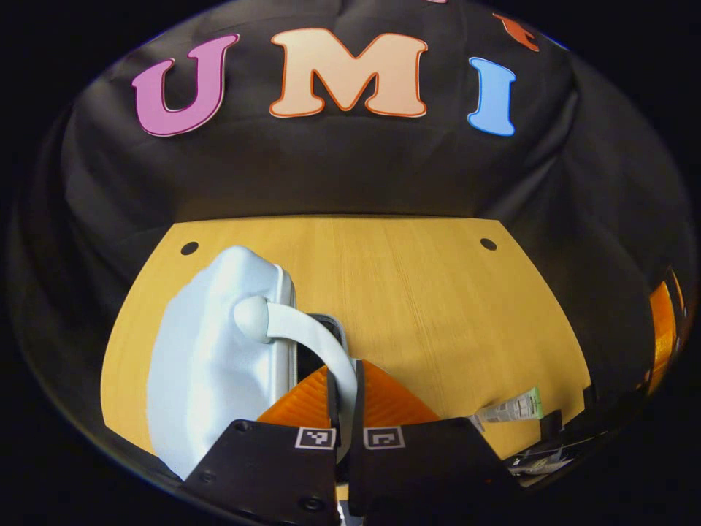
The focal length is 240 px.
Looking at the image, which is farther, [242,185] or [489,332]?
[242,185]

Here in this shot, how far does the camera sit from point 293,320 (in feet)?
0.450

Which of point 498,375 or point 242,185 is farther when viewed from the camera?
point 242,185

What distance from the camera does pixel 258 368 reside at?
0.431 ft

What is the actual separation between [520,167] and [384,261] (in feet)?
1.879

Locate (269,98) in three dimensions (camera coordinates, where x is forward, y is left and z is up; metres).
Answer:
(0.368, 0.176, 0.410)

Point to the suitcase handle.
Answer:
(310, 340)

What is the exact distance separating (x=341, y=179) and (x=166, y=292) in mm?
548

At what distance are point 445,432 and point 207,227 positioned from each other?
0.741 m

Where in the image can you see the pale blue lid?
[212,365]

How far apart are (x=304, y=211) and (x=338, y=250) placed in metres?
0.187

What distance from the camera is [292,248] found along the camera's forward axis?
56.0 centimetres

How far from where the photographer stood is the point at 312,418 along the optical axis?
0.253 ft

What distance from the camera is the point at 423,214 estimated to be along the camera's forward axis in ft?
2.254

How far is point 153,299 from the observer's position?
41.1 cm

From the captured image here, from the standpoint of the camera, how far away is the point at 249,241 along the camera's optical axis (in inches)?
22.49

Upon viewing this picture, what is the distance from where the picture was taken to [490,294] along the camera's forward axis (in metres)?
0.495

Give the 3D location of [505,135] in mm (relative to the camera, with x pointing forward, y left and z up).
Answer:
(453, -436, 410)

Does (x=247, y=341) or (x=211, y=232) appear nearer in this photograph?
(x=247, y=341)
